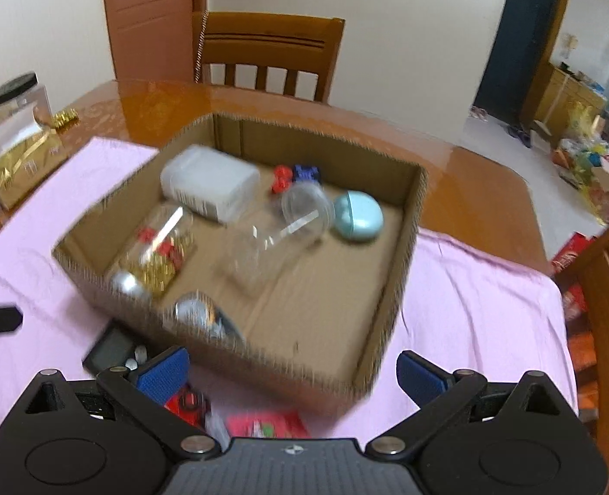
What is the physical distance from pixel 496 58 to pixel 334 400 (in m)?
3.831

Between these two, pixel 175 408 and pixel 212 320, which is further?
pixel 212 320

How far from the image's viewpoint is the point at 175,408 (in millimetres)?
180

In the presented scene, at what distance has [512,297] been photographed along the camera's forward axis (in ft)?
0.970

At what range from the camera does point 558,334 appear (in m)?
0.262

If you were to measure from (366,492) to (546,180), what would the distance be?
2910 millimetres

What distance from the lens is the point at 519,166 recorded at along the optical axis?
2.098 metres

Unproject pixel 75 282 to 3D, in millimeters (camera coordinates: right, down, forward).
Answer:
(-182, 24, 209)

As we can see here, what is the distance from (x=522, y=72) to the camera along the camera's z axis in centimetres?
254.4

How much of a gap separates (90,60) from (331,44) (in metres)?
1.144

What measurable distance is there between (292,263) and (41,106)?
528mm

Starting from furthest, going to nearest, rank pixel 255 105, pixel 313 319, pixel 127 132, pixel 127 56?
1. pixel 127 56
2. pixel 255 105
3. pixel 127 132
4. pixel 313 319

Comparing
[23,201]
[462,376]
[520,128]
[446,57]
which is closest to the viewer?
[462,376]

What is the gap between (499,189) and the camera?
1.440ft

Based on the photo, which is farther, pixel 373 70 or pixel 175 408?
pixel 373 70

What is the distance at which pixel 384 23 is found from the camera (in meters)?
1.470

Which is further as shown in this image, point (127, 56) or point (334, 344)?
point (127, 56)

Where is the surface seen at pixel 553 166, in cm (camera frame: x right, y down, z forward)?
(233.0, -81.9, 229.4)

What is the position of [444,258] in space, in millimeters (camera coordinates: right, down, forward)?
(149, 9, 321)

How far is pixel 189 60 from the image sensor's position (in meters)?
1.810

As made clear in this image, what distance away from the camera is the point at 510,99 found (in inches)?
111.25

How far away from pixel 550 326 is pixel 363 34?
6.098 ft

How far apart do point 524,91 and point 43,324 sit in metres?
4.106
